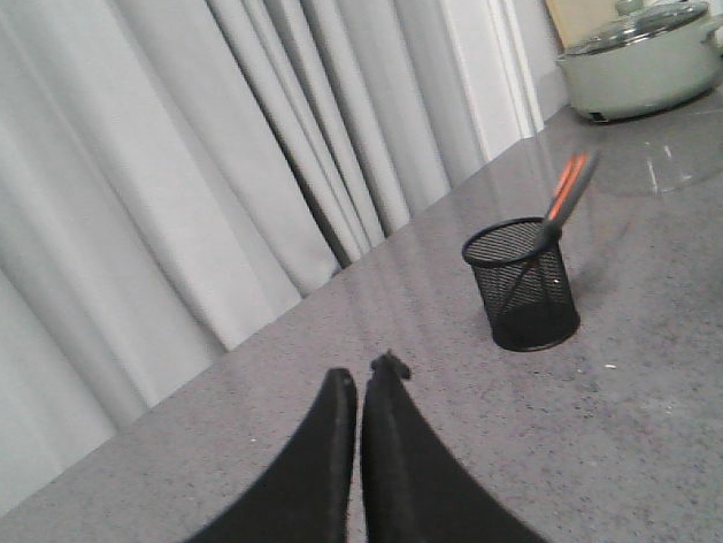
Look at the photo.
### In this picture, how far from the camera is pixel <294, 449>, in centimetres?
8.2

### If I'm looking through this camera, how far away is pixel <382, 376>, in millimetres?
114

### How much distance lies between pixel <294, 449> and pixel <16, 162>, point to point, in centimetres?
58.8

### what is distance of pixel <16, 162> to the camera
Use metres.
0.553

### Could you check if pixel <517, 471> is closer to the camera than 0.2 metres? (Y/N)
N

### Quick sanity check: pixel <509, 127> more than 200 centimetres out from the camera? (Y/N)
N

